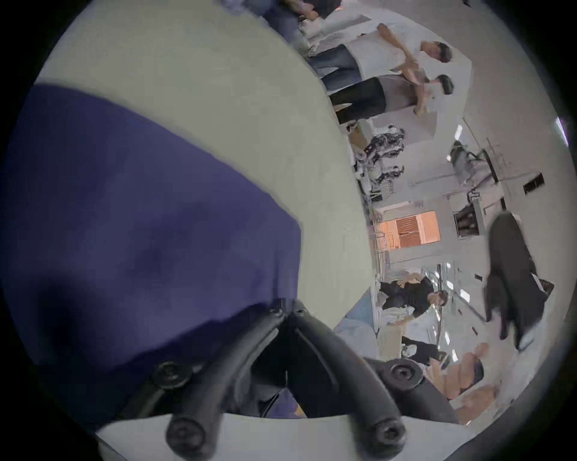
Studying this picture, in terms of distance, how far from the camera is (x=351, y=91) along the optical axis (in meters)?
1.188

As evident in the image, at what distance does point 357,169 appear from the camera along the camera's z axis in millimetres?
2569

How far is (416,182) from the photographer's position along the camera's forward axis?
13.920 ft

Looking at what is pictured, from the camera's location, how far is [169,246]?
0.309 ft

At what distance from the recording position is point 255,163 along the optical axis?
0.176 meters

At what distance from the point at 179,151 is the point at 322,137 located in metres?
0.394

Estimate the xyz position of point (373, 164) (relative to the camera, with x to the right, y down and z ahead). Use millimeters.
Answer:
(1662, -1312, 2928)

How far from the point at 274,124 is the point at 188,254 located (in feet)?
0.711

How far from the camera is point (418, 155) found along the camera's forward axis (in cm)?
348.8

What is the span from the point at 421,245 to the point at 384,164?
292.9 cm

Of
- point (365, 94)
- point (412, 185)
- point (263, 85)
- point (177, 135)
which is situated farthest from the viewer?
point (412, 185)

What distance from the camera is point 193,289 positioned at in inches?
4.09

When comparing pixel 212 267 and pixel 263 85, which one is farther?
pixel 263 85

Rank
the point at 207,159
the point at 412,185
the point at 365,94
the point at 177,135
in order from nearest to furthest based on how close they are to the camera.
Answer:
the point at 177,135 → the point at 207,159 → the point at 365,94 → the point at 412,185

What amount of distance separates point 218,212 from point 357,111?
1.862m

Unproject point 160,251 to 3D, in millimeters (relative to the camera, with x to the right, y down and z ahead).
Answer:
(-82, 13, 89)

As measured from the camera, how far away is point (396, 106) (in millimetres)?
3293

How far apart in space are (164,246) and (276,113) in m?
0.255

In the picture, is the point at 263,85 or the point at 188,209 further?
the point at 263,85

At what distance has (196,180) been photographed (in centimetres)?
11.6

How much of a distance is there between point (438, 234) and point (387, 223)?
1.774 metres

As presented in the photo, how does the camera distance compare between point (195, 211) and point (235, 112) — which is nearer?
point (195, 211)

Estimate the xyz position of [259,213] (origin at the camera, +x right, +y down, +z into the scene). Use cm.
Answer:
(-2.9, -1.8, 16.8)
